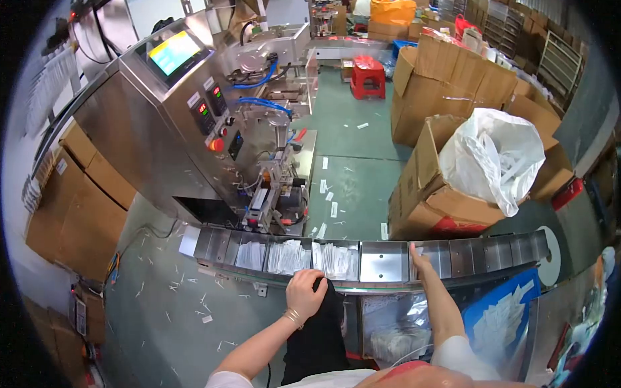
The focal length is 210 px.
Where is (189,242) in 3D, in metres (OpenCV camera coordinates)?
(-0.490, 0.197, 0.710)

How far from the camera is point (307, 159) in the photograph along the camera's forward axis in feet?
3.664

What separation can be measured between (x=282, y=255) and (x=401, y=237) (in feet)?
1.729

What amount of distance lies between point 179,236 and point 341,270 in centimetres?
98.7

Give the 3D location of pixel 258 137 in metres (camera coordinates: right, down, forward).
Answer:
(-0.233, -0.253, 0.877)

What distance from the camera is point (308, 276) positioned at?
1.460 ft

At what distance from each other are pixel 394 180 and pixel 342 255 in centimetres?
74.7

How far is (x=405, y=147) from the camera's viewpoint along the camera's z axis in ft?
4.259

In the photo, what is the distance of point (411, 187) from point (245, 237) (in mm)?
671

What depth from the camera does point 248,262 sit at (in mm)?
695

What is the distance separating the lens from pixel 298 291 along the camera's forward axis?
413 millimetres

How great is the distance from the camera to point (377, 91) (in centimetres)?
157.8

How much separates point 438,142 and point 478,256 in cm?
48.1

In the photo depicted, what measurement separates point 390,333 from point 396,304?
16.3cm

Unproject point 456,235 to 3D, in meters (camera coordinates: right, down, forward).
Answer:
(0.559, 0.164, 0.636)

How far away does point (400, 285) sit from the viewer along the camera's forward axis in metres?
0.595

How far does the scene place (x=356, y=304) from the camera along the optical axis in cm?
73.7

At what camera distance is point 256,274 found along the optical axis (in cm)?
68.9
